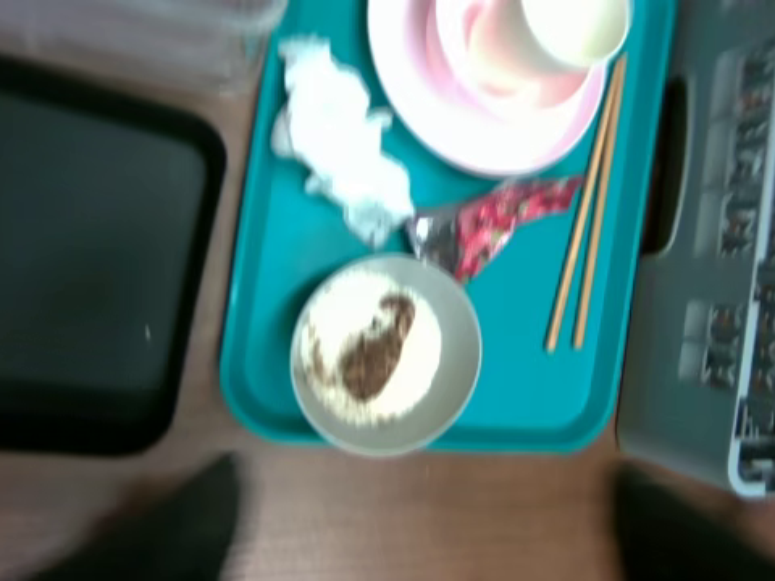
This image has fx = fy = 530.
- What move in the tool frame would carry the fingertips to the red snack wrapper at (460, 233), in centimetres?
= 2.2 to the right, 4.5 down, 25.6 forward
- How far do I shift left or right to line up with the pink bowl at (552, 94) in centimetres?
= 8.3 to the right
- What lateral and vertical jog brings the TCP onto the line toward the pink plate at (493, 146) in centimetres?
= 4.6 to the right, 0.2 up
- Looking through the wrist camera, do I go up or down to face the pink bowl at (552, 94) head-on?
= up
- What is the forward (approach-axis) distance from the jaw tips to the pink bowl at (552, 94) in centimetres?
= 29.9
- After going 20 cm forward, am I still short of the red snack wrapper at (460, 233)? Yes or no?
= yes
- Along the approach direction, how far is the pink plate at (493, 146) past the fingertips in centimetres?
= 30.7
